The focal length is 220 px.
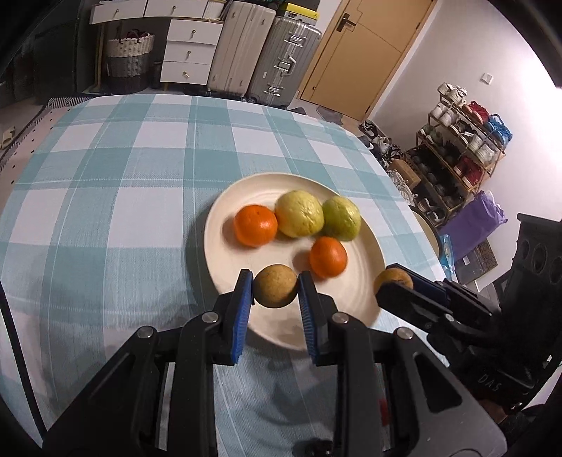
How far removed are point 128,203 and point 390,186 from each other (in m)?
0.467

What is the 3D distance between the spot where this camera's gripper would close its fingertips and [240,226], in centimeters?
6.8

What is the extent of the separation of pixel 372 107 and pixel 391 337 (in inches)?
111.85

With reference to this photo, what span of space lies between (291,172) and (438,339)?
0.274m

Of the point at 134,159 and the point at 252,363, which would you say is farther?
the point at 134,159

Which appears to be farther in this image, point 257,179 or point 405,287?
point 257,179

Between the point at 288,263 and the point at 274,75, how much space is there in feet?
4.988

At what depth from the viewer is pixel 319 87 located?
194.9 cm

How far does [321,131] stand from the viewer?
452mm

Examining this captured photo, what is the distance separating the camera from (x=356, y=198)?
0.334m

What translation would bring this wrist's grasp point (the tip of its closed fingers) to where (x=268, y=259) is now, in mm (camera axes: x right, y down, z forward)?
(-7, 2, 74)

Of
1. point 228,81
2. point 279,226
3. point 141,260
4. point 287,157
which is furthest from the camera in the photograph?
point 228,81

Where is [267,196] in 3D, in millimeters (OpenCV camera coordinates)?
(-9, -28, 246)

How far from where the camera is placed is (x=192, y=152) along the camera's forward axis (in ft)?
0.864

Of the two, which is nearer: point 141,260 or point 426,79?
point 141,260

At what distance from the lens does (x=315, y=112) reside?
190.5cm

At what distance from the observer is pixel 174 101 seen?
1.094 feet

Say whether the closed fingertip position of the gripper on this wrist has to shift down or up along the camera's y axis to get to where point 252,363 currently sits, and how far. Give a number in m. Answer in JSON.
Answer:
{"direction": "down", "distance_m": 0.078}

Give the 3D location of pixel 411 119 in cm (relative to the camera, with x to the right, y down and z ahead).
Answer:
(146.1, -109.2, 181.4)

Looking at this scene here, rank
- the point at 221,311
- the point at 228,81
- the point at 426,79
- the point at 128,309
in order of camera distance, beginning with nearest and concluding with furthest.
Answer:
the point at 221,311 → the point at 128,309 → the point at 228,81 → the point at 426,79

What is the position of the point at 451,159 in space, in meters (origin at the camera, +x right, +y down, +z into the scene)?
(1.355, -0.468, 1.208)

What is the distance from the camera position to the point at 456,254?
1.157 metres

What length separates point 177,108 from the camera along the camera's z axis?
31.8 cm

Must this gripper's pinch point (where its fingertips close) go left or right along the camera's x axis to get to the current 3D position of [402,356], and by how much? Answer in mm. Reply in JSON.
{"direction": "right", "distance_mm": 43}

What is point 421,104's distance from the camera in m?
1.660

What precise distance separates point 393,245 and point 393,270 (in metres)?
0.208

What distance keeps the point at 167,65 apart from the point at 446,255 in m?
1.983
